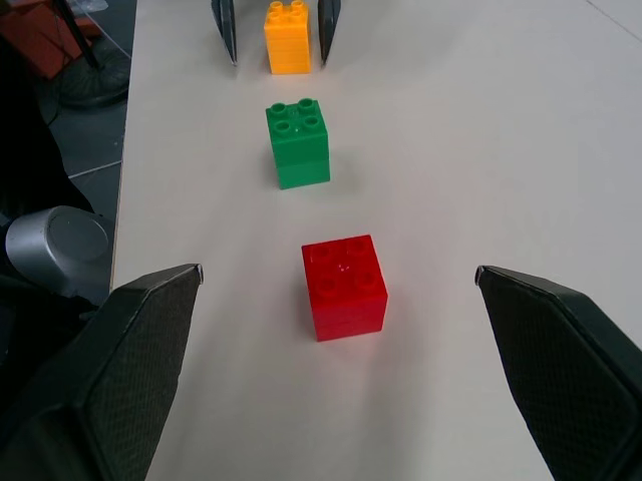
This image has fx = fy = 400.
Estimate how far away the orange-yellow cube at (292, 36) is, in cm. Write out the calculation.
Physical size ≈ 3.0 cm
Edges: (266, 38), (309, 36)
Size in pixels = √((309 - 266)² + (38 - 36)²) = 43 px
Distance = focal length · physical size / size in pixels = 400 · 3.0 / 43 = 27.9 cm
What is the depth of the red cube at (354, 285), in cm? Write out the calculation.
Physical size ≈ 2.8 cm
Edges: (309, 293), (383, 281)
Size in pixels = √((383 - 309)² + (293 - 281)²) = 75 px
Distance = focal length · physical size / size in pixels = 400 · 2.8 / 75 = 14.9 cm
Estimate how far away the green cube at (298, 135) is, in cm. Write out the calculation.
Physical size ≈ 4.3 cm
Edges: (293, 104), (307, 183)
Size in pixels = √((307 - 293)² + (183 - 104)²) = 80 px
Distance = focal length · physical size / size in pixels = 400 · 4.3 / 80 = 21.5 cm
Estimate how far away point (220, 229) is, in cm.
21.6
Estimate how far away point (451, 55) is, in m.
0.30
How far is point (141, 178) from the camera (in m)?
0.24
